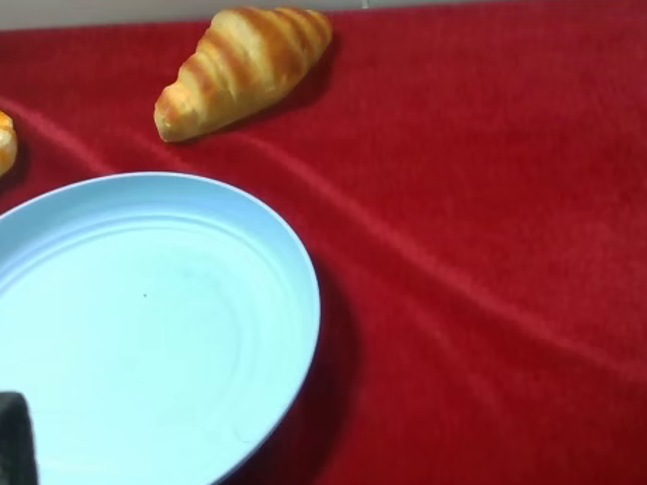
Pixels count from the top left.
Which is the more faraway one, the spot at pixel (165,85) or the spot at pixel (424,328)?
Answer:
The spot at pixel (165,85) is further.
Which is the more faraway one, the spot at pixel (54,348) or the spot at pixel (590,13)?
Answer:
The spot at pixel (590,13) is further.
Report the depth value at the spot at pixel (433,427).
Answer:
It's 42.5 cm away.
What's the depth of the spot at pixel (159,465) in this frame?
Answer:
About 42.1 cm from the camera.
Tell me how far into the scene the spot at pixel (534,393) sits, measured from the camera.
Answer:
Estimated at 43.2 cm.
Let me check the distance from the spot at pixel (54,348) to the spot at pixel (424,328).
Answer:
roughly 20.1 cm
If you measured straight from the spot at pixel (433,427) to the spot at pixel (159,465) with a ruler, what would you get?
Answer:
approx 13.4 cm
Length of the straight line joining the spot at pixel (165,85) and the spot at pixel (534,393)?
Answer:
Approximately 34.8 cm.
